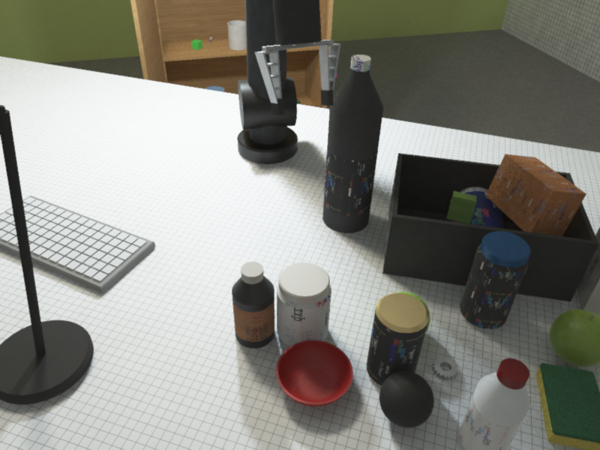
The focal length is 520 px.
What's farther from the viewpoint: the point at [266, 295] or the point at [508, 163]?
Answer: point at [508, 163]
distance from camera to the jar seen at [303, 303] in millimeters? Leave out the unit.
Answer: 678
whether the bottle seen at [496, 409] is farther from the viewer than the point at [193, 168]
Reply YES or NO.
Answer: NO
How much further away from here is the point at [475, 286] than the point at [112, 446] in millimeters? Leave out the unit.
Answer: 124
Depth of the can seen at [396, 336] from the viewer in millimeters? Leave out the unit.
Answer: 622
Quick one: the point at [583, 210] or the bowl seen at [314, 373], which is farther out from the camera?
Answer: point at [583, 210]
